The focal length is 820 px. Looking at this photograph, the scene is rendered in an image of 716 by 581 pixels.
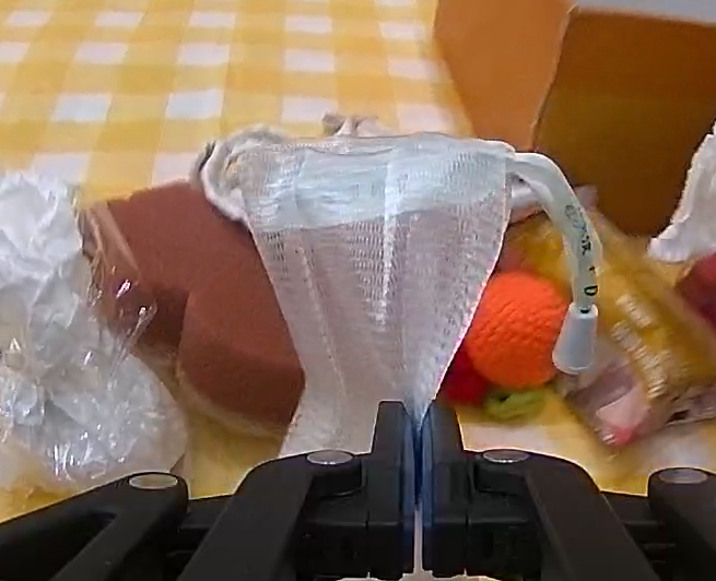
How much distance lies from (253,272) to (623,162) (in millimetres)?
173

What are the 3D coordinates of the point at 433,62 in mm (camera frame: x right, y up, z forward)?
(45, 138, 480)

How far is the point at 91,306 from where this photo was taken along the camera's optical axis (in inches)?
8.14

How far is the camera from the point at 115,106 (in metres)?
0.414

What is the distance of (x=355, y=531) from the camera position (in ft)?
0.313

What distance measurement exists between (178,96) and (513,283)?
0.232 metres

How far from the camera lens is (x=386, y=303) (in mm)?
135

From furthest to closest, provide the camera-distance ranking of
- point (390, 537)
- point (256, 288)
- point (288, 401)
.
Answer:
point (256, 288)
point (288, 401)
point (390, 537)

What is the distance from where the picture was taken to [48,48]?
45.6 cm

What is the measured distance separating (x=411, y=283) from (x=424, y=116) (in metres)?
0.314

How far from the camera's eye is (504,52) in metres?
0.369

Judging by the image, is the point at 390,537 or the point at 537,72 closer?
the point at 390,537

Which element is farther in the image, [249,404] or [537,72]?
[537,72]

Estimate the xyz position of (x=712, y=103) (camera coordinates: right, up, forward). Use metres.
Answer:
(0.154, 0.081, 0.326)

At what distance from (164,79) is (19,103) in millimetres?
84

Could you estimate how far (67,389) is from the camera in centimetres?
21.6

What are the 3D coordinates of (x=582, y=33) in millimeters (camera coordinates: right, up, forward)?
(87, 100, 299)

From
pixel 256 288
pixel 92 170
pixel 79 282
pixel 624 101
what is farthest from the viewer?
pixel 92 170

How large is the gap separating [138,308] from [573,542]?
0.186m

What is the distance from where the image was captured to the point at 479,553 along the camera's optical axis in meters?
0.097

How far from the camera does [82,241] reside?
0.670ft

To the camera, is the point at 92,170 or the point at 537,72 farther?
the point at 92,170

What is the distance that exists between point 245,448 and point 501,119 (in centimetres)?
20.3
